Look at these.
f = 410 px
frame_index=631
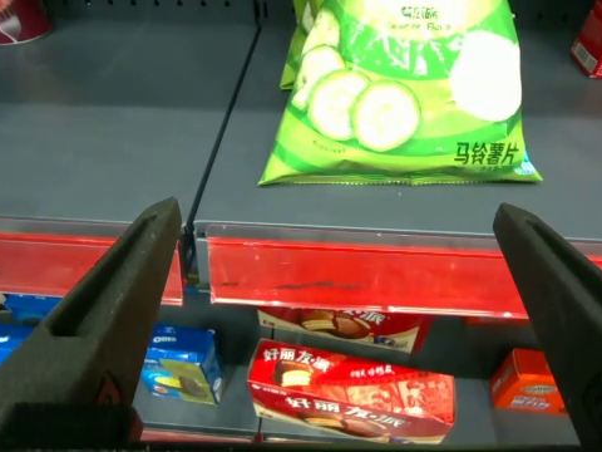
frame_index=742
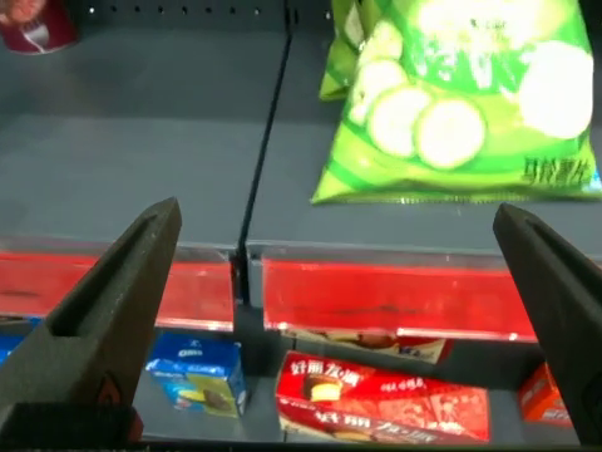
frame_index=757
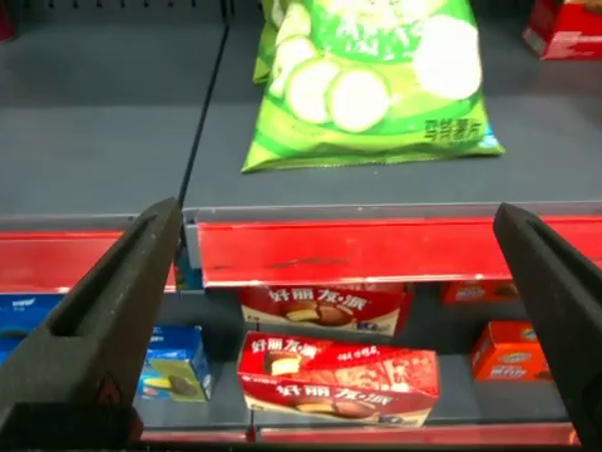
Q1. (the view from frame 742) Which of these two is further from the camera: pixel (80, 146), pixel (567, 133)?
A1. Pixel (80, 146)

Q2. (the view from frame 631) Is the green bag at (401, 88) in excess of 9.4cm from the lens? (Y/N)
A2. Y

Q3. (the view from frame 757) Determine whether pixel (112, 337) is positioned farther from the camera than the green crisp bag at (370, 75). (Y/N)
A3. N

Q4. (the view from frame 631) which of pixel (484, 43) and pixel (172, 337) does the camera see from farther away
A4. Pixel (172, 337)

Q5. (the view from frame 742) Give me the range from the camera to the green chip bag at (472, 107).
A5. 20.0cm

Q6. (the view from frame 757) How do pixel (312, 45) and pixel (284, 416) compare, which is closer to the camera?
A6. Pixel (312, 45)

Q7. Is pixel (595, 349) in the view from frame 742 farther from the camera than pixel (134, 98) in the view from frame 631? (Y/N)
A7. N

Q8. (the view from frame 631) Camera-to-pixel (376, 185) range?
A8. 24.5cm

